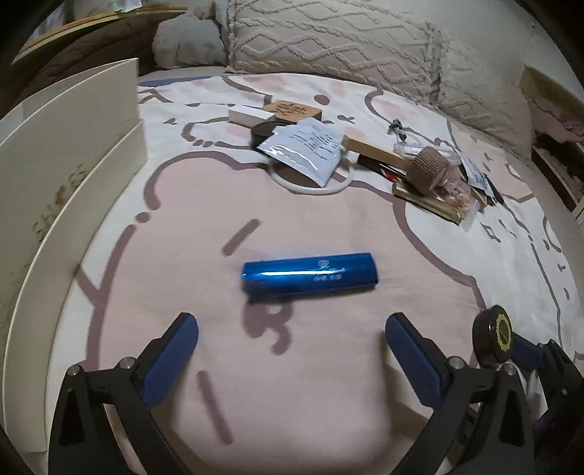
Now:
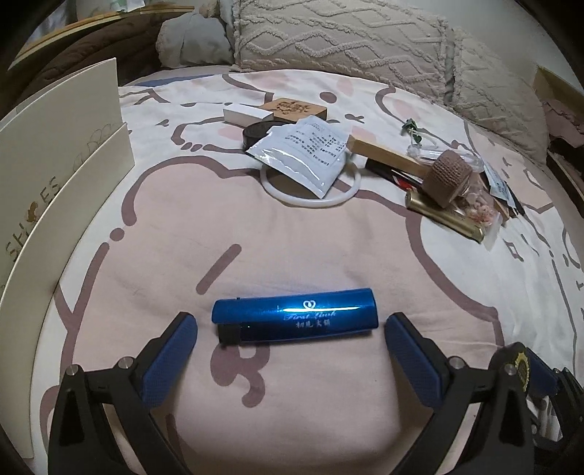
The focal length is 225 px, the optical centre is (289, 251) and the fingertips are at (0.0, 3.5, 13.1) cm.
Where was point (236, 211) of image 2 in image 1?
[251, 196]
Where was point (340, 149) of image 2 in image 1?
[336, 146]
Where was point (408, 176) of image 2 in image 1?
[394, 169]
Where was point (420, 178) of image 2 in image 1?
[404, 170]
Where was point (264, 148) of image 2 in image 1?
[272, 145]
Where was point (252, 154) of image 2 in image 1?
[262, 150]
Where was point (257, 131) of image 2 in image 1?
[263, 130]
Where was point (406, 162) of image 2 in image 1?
[392, 157]
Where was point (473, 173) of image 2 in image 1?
[451, 165]
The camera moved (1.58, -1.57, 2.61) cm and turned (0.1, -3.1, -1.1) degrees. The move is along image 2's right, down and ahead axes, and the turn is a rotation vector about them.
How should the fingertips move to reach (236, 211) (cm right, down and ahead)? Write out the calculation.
Match in image 1: (251, 196)
Lens distortion: small
Corrected for the turn = (251, 196) rotated by (-0.1, 3.1, 1.1) degrees = (264, 196)
Disparity in x = 264 - 236 = 28 px
Pixels from centre = 264 - 289 = -25 px
Depth = (focal length * move right - pixels from centre * move ahead) / disparity = (225 * 1.58 - (-25) * 2.61) / 28 = (355.5 - (-65.25)) / 28 = 420.75 / 28 = 15.0 cm
Right of the camera ~ -3.7 cm
Down from the camera ~ -2.7 cm
From the fingertips = (right, down, depth) - fingertips = (-3.7, -2.7, 15.0) - (0.0, 3.5, 13.1) = (-3.7, -6.2, 1.9) cm
Between the fingers? no
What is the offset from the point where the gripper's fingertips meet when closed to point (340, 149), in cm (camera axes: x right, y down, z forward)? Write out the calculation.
Match in image 1: (336, 146)
Lens distortion: small
Corrected for the turn = (336, 146) rotated by (-0.1, 3.1, 1.1) degrees = (351, 146)
Disparity in x = 351 - 340 = 11 px
Pixels from centre = 351 - 289 = 62 px
Depth = (focal length * move right - pixels from centre * move ahead) / disparity = (225 * 1.58 - 62 * 2.61) / 11 = (355.5 - 161.82) / 11 = 193.68 / 11 = 17.6 cm
Right of the camera ~ 4.4 cm
Down from the camera ~ -8.8 cm
From the fingertips = (right, down, depth) - fingertips = (4.4, -8.8, 17.6) - (0.0, 3.5, 13.1) = (4.4, -12.3, 4.5) cm
Between the fingers? no
